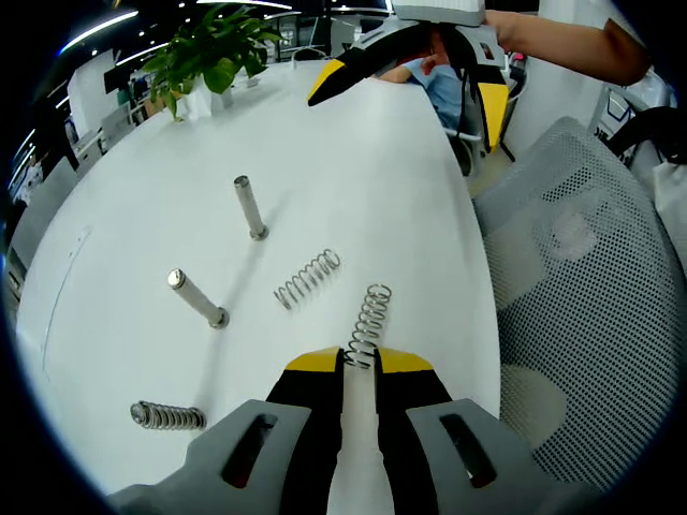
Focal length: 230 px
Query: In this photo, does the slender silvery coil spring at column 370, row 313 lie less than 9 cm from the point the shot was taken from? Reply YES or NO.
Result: NO
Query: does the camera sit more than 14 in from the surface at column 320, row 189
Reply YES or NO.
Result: NO
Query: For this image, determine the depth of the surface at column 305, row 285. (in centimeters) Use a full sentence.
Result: The surface at column 305, row 285 is at a depth of 16 cm.
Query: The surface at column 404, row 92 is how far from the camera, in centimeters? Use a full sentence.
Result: Measured from the camera, the surface at column 404, row 92 is 54 cm away.
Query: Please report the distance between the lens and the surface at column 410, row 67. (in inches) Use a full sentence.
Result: From the viewpoint of this photo, the surface at column 410, row 67 is 24 in away.
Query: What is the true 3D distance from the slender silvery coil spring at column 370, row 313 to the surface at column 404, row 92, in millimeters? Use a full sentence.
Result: The actual distance between the slender silvery coil spring at column 370, row 313 and the surface at column 404, row 92 is close to 661 mm.
